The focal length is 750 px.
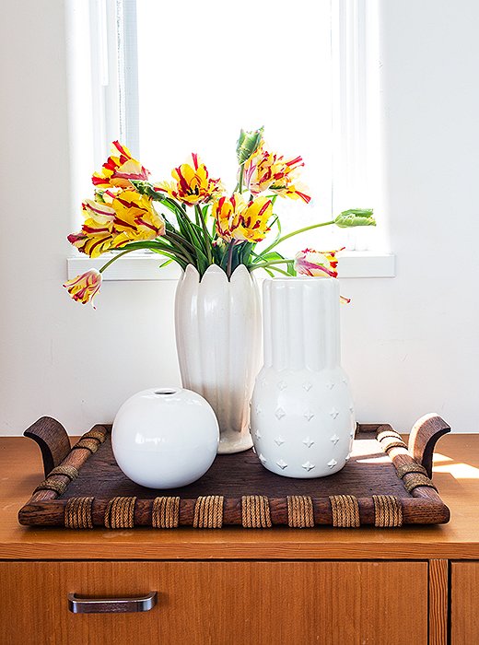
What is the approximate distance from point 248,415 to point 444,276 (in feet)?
1.64

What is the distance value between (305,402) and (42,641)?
1.61 feet

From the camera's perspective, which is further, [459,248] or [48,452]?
[459,248]

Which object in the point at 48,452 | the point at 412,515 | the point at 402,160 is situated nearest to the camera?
the point at 412,515

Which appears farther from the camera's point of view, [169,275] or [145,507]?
[169,275]

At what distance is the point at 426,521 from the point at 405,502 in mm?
36

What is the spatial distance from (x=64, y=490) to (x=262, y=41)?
1.01 metres

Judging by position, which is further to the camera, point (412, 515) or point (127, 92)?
point (127, 92)

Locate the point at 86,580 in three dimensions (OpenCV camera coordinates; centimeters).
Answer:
(-20, 34, 99)

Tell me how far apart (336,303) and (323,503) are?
0.31 meters

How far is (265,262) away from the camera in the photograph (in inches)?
52.4

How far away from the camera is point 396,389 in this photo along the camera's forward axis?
5.01 feet

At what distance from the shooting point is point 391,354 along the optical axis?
152cm

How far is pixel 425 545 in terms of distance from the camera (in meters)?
0.97

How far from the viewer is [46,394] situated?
154cm

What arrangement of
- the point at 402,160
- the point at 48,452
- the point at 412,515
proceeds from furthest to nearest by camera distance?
the point at 402,160 > the point at 48,452 > the point at 412,515

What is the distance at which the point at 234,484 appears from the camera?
1.15m

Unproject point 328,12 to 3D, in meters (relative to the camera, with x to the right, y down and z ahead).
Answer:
(0.19, -0.65, 1.58)

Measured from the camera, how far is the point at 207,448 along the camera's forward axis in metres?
1.11

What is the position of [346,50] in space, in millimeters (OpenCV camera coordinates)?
(223, -565, 1563)

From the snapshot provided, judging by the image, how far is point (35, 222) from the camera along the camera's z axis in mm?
1507

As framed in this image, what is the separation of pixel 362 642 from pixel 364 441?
43cm

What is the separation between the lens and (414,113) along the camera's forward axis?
4.84 feet
